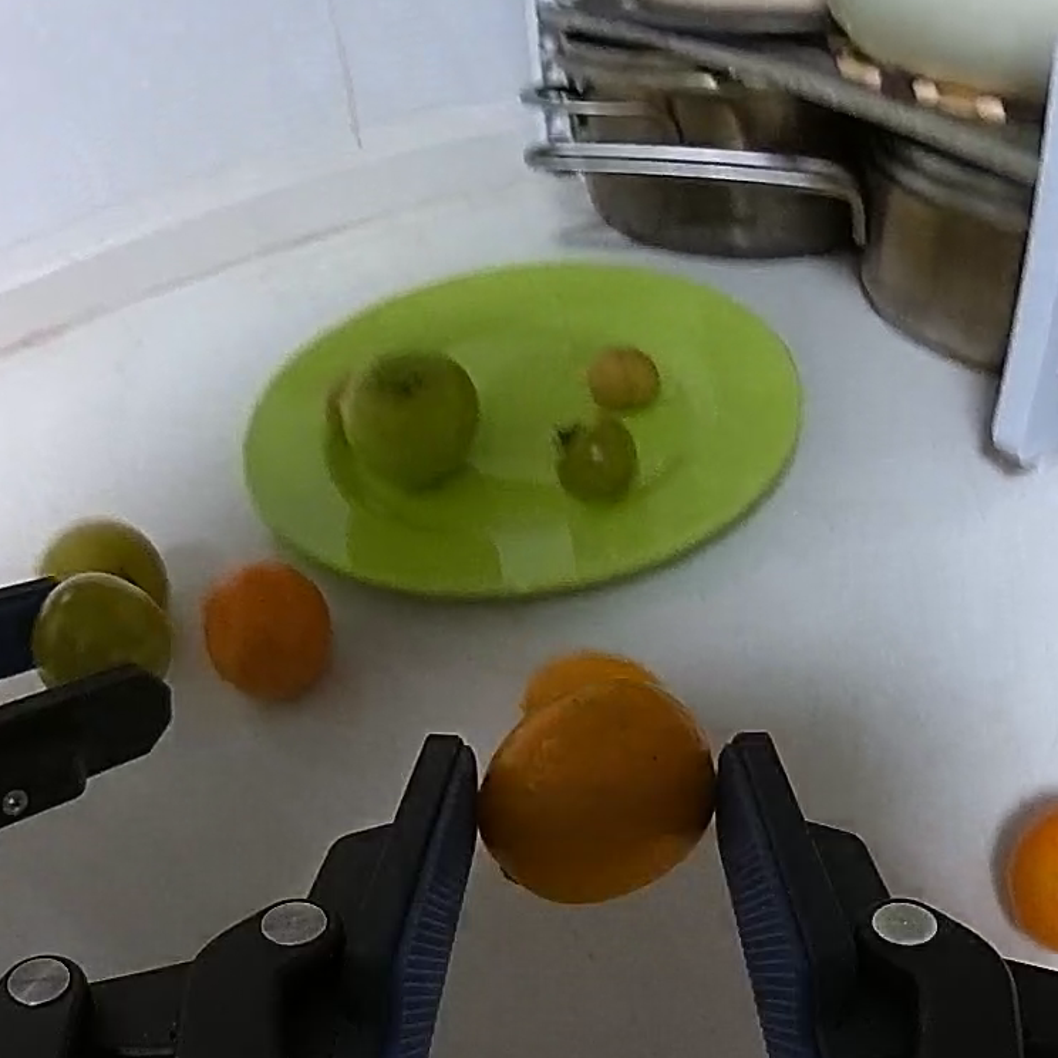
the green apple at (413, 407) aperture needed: 0.049 meters
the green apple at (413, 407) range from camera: 0.296 meters
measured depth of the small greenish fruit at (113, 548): 0.253 meters
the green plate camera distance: 0.299 meters
